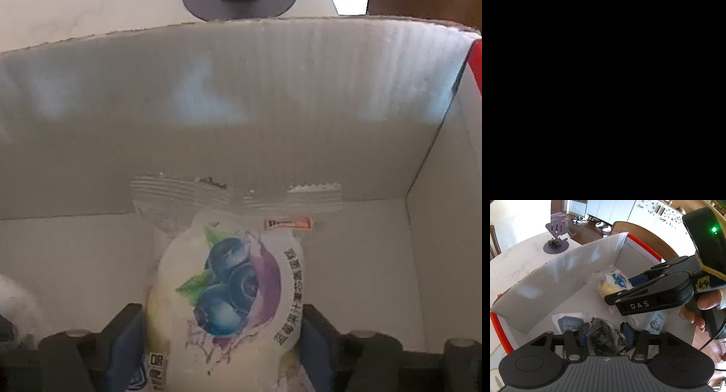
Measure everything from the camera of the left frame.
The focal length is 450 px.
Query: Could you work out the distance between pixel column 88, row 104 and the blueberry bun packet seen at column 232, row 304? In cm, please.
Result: A straight line from pixel column 88, row 104 to the blueberry bun packet seen at column 232, row 304 would be 8.7 cm long.
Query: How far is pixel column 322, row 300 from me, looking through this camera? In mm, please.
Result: Pixel column 322, row 300 lies at roughly 197 mm from the camera.
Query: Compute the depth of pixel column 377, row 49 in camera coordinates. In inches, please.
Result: From where the picture was taken, pixel column 377, row 49 is about 5.3 in away.
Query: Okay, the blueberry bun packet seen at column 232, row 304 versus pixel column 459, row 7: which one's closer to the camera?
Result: In the comparison between the blueberry bun packet seen at column 232, row 304 and pixel column 459, row 7, the closer to the camera is the blueberry bun packet seen at column 232, row 304.
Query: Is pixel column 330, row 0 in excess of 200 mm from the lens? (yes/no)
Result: Yes.
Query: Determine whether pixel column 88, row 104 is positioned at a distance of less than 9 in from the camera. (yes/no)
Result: Yes.
